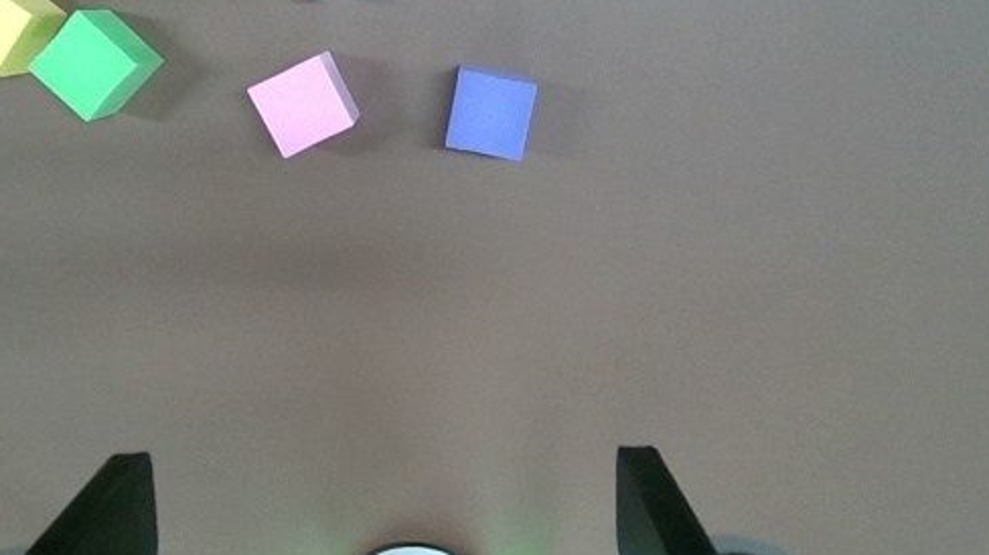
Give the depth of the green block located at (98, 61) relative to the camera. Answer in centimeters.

roughly 59.0 centimeters

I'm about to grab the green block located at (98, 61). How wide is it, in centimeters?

roughly 7.0 centimeters

